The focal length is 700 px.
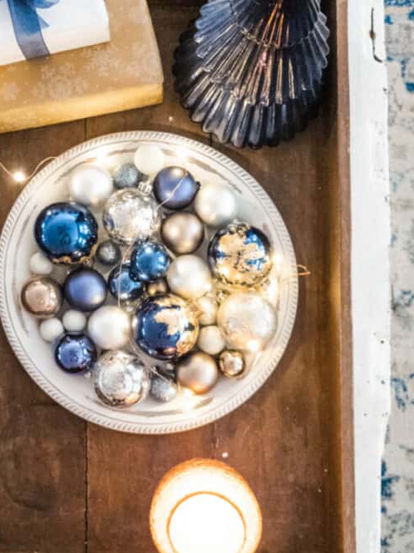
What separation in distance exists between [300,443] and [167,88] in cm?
45

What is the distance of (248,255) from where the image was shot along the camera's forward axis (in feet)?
2.42

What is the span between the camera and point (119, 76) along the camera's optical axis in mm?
766

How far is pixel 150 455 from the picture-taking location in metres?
0.81

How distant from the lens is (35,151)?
2.70 ft

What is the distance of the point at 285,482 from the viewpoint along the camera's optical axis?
822 mm

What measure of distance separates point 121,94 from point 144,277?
207mm

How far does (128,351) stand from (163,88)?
31 cm

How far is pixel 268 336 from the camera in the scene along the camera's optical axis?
2.51ft

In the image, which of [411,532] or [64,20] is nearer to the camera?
[64,20]

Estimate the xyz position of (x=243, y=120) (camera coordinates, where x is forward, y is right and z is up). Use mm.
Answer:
(783, 40, 173)

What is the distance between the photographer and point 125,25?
2.52 ft

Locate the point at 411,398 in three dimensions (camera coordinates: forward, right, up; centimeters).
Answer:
(120, 34, -21)

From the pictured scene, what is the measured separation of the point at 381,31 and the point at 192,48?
261 mm

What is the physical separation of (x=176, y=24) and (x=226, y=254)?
0.99 ft

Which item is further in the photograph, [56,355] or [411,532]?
[411,532]

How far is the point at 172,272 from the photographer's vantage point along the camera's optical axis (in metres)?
0.75

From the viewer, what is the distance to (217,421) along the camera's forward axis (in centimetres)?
82

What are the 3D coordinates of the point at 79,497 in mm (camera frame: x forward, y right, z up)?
(812, -149, -257)

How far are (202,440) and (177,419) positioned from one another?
5 centimetres
